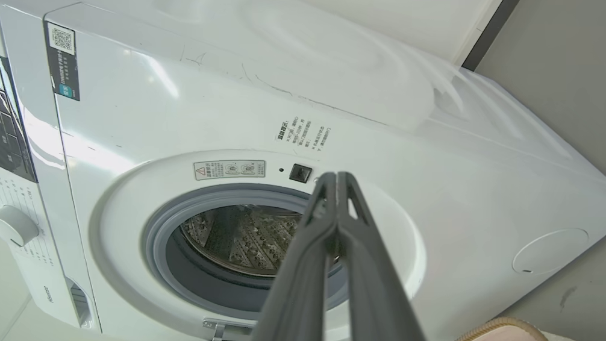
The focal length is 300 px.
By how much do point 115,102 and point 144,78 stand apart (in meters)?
0.042

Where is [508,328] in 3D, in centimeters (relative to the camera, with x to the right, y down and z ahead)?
(28.9, 22.3, 38.9)

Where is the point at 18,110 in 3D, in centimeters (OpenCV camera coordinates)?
(-27.8, -5.9, 30.6)

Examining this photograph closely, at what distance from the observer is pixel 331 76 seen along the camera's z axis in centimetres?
34.7

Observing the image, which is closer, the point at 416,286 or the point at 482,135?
the point at 482,135

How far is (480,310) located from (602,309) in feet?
0.600

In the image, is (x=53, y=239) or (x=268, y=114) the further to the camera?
(x=53, y=239)

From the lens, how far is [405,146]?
11.88 inches

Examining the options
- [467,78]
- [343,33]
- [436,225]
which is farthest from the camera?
[467,78]

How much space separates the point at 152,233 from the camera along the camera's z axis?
0.428 metres

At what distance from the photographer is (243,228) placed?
83.0 centimetres

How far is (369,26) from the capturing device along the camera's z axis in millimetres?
792

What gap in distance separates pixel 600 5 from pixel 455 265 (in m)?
0.578

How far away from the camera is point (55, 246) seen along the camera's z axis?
1.445ft

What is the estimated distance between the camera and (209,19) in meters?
0.363

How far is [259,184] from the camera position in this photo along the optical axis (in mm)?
371

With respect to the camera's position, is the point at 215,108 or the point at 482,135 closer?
the point at 215,108

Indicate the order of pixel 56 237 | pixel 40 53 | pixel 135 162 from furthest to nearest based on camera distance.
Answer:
pixel 56 237 > pixel 135 162 > pixel 40 53

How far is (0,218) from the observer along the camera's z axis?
15.58 inches

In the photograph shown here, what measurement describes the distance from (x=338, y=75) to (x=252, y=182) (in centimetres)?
16.7

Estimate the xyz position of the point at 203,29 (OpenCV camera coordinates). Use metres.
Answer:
(-0.106, -0.152, 0.328)

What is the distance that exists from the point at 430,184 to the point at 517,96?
527 millimetres

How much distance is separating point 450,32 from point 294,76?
0.698 m
